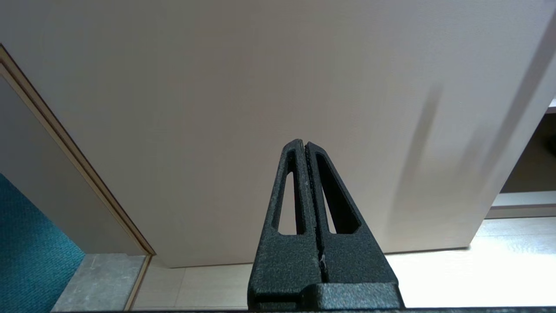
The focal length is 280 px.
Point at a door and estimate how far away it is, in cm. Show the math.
Location: (260, 109)
Endpoints: (68, 133), (532, 133)
Apparent size = 532 - 68 = 464 px
Actual size ≈ 94.1 cm
Depth = focal length × actual size / apparent size = 280 × 94.1 / 464 = 56.8 cm
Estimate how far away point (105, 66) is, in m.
0.48
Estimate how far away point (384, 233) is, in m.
0.79
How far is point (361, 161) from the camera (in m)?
0.62
